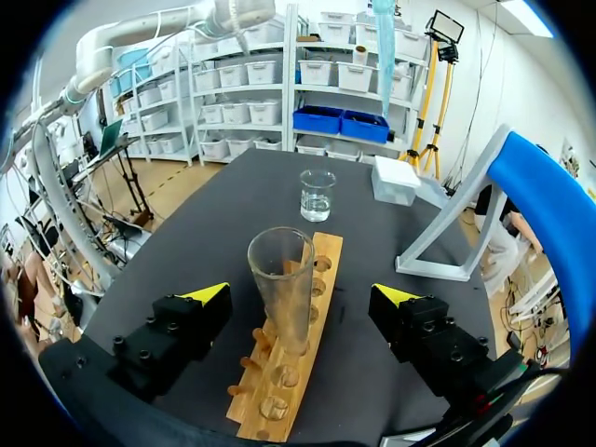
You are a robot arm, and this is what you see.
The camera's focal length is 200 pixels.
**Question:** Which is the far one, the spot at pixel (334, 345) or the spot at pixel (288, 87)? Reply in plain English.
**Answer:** Of the spot at pixel (334, 345) and the spot at pixel (288, 87), the camera is farther from the spot at pixel (288, 87).

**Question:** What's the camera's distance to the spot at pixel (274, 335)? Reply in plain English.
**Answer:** The spot at pixel (274, 335) sits 19.8 centimeters from the camera.

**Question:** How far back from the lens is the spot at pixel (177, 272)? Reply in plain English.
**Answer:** The distance from the camera to the spot at pixel (177, 272) comes out to 27.0 centimeters.

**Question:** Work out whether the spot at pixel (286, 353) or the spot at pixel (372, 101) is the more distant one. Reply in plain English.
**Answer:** Between the spot at pixel (372, 101) and the spot at pixel (286, 353), the one that lies farther from the camera is the spot at pixel (372, 101).

